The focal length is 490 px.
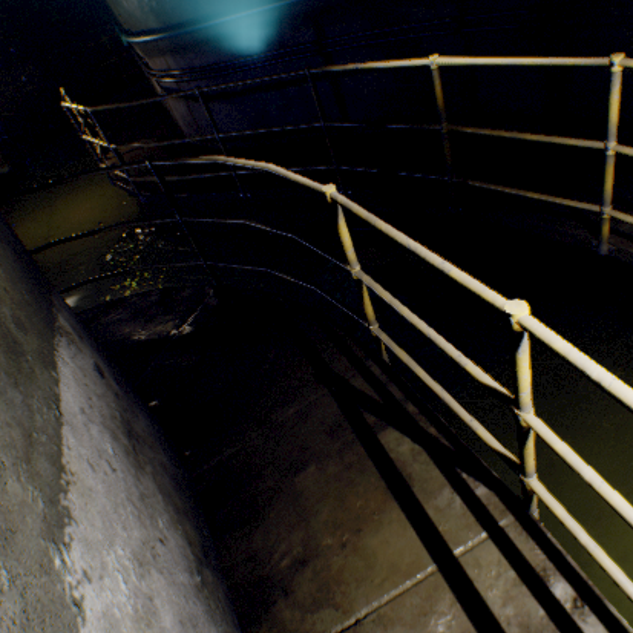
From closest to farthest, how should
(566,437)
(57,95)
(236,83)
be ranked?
(566,437) < (236,83) < (57,95)

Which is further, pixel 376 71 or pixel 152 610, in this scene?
pixel 376 71

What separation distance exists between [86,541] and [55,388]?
0.57 metres

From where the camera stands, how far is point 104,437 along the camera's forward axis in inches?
75.7

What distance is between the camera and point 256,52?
606cm

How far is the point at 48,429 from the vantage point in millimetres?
1474

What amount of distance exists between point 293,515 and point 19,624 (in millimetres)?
1764

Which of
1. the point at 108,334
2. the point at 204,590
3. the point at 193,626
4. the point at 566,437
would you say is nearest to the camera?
the point at 193,626

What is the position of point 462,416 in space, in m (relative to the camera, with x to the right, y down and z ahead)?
(0.72, 0.49, 2.40)

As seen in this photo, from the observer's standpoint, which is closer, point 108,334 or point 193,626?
point 193,626

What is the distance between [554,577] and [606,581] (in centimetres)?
111

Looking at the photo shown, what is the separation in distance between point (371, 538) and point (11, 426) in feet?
5.62

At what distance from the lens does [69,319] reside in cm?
237

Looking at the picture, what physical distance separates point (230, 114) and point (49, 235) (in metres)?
4.96

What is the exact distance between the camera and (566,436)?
3.48 meters

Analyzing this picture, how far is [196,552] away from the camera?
2.27 meters

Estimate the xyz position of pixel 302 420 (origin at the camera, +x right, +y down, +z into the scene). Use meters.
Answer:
(-0.08, 0.64, 3.05)

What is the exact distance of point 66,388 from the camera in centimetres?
181

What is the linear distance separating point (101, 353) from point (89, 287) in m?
5.42

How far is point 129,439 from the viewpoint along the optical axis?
2.22 meters

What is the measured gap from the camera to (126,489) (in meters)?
1.85

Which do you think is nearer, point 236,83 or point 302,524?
point 302,524

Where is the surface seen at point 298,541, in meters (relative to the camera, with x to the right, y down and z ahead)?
(-0.09, 1.13, 2.49)
